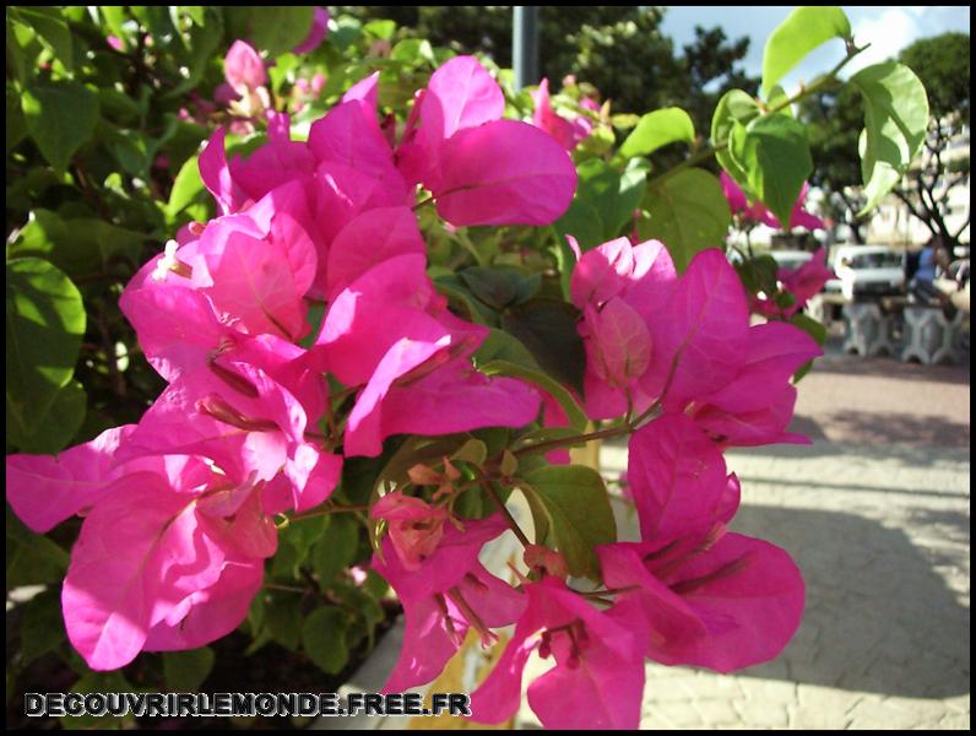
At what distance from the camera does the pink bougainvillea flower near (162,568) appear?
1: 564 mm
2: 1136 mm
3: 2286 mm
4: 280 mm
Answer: 4
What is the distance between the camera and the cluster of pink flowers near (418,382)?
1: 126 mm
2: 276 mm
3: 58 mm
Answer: 2
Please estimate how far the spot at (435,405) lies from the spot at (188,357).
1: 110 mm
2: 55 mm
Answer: 2
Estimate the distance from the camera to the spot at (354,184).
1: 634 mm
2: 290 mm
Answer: 2
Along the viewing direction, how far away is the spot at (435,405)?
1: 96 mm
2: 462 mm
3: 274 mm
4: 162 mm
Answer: 3
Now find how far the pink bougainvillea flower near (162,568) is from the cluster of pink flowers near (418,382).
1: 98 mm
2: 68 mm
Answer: 2
